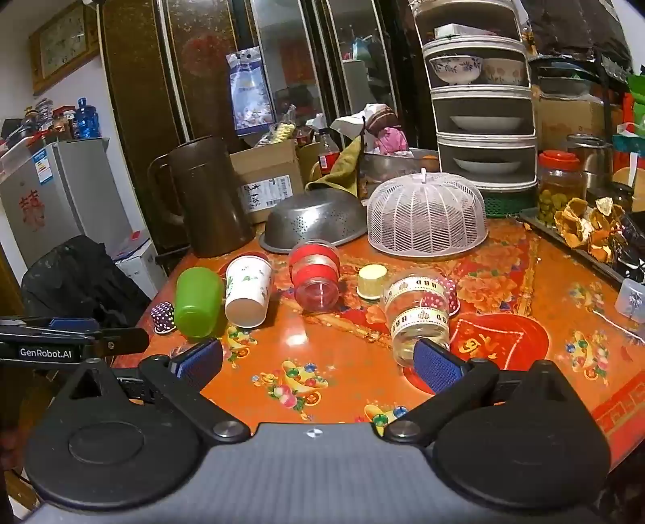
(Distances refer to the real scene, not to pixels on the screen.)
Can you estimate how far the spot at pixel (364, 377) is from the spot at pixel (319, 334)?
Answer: About 8.9 cm.
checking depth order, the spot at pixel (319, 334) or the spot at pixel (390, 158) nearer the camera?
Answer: The nearer one is the spot at pixel (319, 334).
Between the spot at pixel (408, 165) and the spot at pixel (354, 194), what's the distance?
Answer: I get 15.8 cm.
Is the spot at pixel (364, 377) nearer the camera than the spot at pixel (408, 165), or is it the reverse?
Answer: The spot at pixel (364, 377), it seems.
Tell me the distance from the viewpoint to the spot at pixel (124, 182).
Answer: That's 155.2 cm.
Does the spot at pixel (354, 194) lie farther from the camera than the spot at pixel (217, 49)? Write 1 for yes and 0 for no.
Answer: 0
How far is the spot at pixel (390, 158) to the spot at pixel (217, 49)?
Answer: Around 87.9 cm, point to point.
